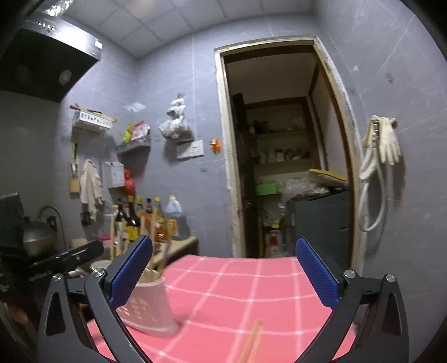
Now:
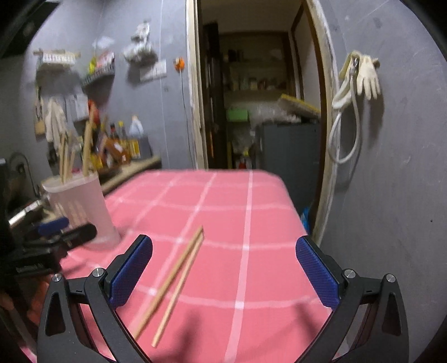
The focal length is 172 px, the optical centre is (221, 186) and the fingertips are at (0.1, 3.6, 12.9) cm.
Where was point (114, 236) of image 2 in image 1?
[173, 326]
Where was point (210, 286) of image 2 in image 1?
out of view
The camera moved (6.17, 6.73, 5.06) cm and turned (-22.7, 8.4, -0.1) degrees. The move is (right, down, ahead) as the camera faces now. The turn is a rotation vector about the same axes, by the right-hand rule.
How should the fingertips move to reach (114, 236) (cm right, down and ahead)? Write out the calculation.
Match in image 1: (173, 326)
Lens distortion: too large to triangulate
Depth by eye ≈ 25.3 cm
Right of the camera ≈ -19.2 cm
Down from the camera ≈ 8.9 cm
Offset = (right, down, depth) - fingertips = (-19.2, 8.9, 25.3) - (0.1, 3.6, 12.9) = (-19.3, 5.3, 12.4) cm
Would closing now pinch that exact spot? no
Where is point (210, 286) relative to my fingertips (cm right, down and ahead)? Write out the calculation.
Match in image 1: out of view, so can't triangulate
Depth by eye ≈ 17.9 cm
Right of the camera ≈ -1.4 cm
Down from the camera ≈ 11.9 cm
Offset = (right, down, depth) - fingertips = (-1.4, 11.9, 17.9) - (0.1, 3.6, 12.9) = (-1.5, 8.3, 5.0) cm
Would closing now pinch that exact spot? no
